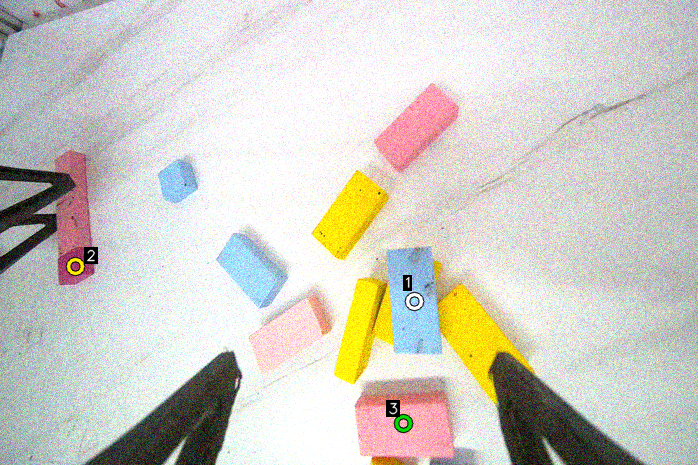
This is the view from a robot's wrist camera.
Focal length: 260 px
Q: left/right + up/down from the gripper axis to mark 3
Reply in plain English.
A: Move the gripper 0.026 meters to the right and 0.095 meters down.
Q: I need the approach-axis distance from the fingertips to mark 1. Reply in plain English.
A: Approx. 0.063 meters.
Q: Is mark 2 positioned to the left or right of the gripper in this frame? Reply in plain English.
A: left
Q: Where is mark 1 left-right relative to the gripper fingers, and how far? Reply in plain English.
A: 0.032 meters to the right.
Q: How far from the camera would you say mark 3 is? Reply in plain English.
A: Around 0.168 meters.
